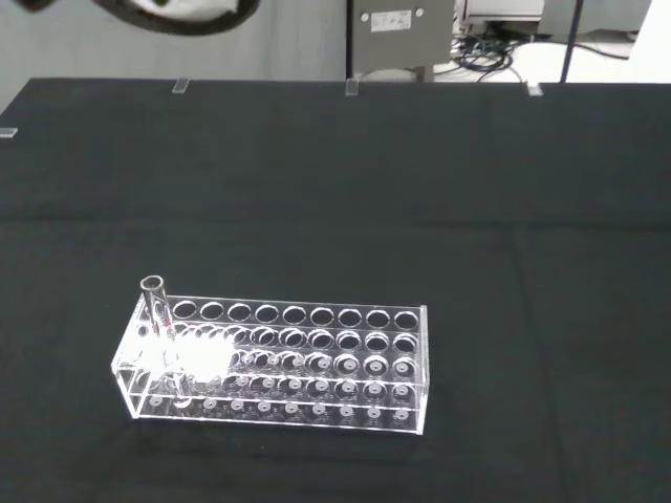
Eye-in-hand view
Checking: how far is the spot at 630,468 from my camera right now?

I'd estimate 0.519 metres.

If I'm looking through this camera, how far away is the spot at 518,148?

Roughly 0.848 metres from the viewpoint.

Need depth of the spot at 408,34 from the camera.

Estimated at 1.981 metres.

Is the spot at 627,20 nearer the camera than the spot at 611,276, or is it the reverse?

The spot at 611,276 sits closer.

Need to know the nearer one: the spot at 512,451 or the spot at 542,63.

Pretty sure it's the spot at 512,451.

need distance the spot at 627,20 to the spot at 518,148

~2.112 metres

